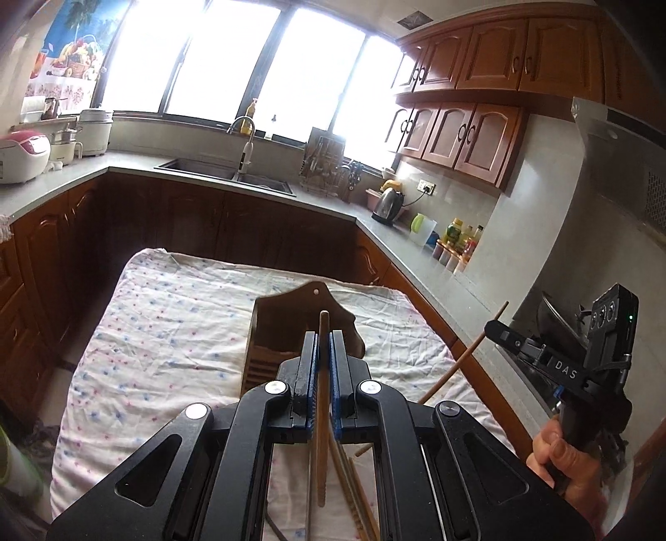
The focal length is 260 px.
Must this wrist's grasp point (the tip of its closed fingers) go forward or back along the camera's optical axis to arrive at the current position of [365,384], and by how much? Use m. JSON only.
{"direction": "back", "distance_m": 0.050}

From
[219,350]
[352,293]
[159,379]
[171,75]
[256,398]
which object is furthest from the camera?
[171,75]

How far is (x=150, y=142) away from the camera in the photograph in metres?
1.34

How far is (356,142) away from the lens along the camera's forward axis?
188.9 centimetres

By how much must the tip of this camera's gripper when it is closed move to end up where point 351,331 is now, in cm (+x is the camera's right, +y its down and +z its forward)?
(4.3, 4.7, 22.0)

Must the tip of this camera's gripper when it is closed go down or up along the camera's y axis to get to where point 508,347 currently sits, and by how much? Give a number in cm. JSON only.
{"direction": "down", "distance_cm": 3.2}

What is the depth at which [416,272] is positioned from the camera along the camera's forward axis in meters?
0.94

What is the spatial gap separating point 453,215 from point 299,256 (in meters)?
0.98

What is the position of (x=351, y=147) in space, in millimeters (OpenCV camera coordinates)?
(249, -1018, 1901)

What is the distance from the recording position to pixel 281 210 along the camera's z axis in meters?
1.29

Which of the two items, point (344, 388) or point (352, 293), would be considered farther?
point (352, 293)

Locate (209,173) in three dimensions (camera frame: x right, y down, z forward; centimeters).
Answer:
(-66.3, -59.9, 136.3)

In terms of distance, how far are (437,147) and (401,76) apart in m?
0.74

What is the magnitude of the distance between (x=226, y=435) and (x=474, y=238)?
1435mm

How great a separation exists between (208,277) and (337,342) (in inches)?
20.29

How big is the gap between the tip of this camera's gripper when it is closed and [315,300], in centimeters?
20.9

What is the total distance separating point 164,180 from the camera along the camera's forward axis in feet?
3.43

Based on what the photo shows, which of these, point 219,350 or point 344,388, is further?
point 219,350

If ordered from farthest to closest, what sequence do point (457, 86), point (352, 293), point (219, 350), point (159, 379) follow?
point (457, 86) > point (352, 293) > point (219, 350) > point (159, 379)

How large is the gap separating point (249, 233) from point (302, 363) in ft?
4.26

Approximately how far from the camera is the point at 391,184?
1.75 m

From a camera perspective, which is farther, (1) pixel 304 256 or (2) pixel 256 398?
(1) pixel 304 256

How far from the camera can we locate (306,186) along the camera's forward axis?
1.69 meters

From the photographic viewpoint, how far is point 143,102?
1.29m

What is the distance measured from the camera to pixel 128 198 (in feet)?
3.36

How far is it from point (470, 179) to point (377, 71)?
131.2cm

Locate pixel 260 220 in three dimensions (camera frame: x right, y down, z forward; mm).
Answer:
(-309, -271, 1293)
